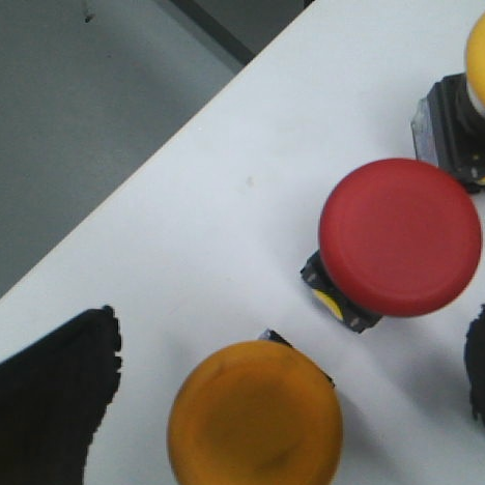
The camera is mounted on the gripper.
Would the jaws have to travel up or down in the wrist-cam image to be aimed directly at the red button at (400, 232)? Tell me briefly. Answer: Up, in the image.
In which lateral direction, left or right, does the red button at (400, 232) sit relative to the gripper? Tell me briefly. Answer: Going by the photo, right.
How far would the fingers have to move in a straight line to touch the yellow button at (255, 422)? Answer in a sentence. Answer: It's 1.4 centimetres.
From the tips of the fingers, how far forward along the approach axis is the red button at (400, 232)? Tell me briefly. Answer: Looks like 1.3 centimetres.
